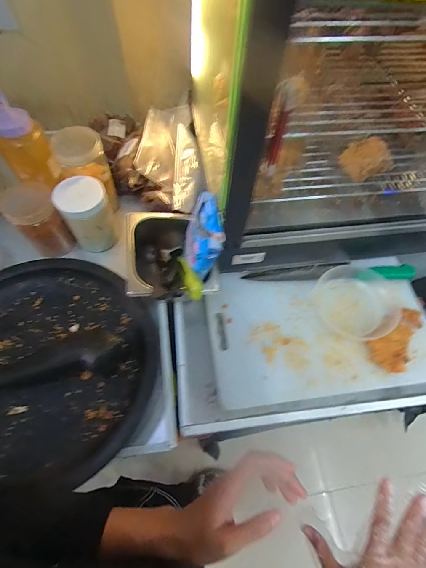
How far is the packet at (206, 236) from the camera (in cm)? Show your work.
Endpoints: (216, 199), (190, 268)
Physical size ≈ 12.3 cm
Size in pixels = √((216 - 190)² + (268 - 199)²) = 74 px
Focal length ≈ 290 px
Distance from the camera = focal length · physical size / size in pixels = 290 · 12.3 / 74 = 48.2 cm
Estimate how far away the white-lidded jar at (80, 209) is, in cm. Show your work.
Endpoints: (66, 178), (111, 248)
Physical size ≈ 17.1 cm
Size in pixels = √((111 - 66)² + (248 - 178)²) = 83 px
Distance from the camera = focal length · physical size / size in pixels = 290 · 17.1 / 83 = 59.7 cm
